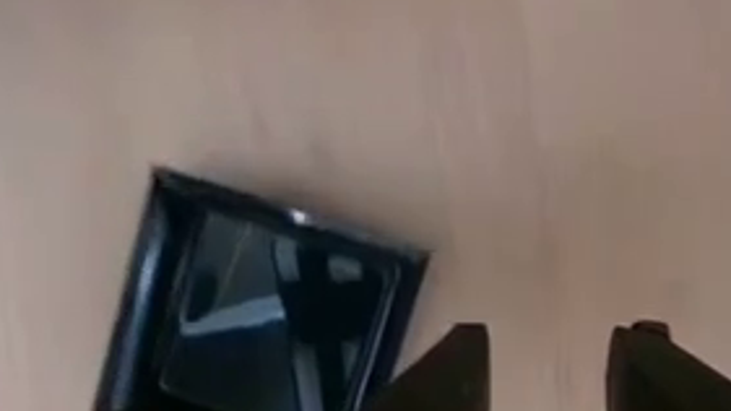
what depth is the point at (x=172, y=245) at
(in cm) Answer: Roughly 19.2 centimeters.
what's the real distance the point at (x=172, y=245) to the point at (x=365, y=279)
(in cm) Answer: Roughly 4.4 centimeters.
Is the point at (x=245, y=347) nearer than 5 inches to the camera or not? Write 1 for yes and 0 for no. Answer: 0
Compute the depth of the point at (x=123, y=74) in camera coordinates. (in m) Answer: Roughly 0.202 meters.
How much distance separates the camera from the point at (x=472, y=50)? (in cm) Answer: Roughly 18.2 centimeters.
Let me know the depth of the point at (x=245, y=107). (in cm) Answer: Roughly 19.6 centimeters.
